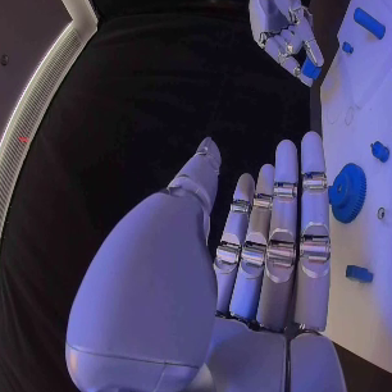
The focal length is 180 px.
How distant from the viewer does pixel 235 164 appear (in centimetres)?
60.5

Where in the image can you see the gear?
[347,193]

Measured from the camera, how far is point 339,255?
0.170m

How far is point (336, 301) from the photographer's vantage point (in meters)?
0.150

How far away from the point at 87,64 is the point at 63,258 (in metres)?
1.005

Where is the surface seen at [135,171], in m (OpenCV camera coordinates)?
(-0.237, -0.077, 0.659)

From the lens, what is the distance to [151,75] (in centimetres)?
76.9

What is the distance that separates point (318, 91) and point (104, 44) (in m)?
1.294

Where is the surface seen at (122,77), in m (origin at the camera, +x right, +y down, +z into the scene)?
(-0.387, -0.512, 0.810)

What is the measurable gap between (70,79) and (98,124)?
600mm

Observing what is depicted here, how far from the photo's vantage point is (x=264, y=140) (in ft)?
2.004

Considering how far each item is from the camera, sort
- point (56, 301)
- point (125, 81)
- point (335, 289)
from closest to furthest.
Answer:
point (335, 289) → point (56, 301) → point (125, 81)

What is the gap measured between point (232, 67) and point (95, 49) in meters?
0.990

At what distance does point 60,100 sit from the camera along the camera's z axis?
0.914 m

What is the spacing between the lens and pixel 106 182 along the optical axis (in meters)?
0.674

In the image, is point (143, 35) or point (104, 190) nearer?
point (104, 190)

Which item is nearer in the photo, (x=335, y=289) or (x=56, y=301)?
(x=335, y=289)

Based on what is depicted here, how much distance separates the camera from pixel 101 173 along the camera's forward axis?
69.0 centimetres
